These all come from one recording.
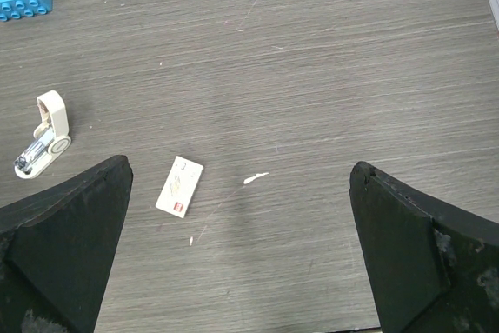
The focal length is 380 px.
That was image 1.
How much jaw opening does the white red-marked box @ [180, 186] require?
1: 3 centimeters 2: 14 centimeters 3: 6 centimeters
1
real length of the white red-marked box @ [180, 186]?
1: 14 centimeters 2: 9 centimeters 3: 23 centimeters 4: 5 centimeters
4
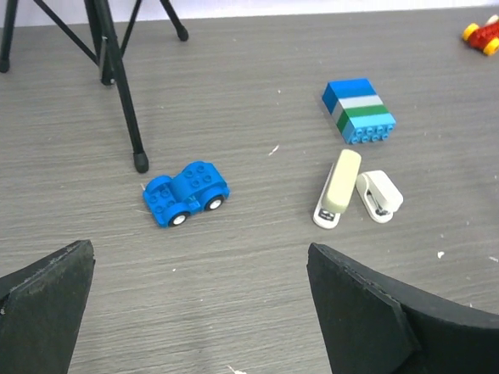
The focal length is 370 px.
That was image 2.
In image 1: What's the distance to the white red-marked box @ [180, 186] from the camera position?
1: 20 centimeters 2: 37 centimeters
2
